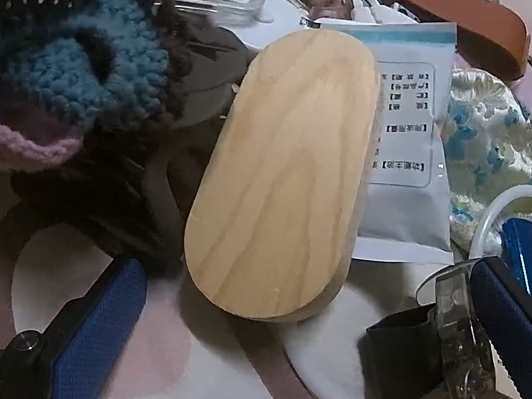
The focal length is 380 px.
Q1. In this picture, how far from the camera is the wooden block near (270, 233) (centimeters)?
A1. It's roughly 9.3 cm from the lens.

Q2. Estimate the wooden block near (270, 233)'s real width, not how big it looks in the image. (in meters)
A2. About 0.042 m, judging by the image.

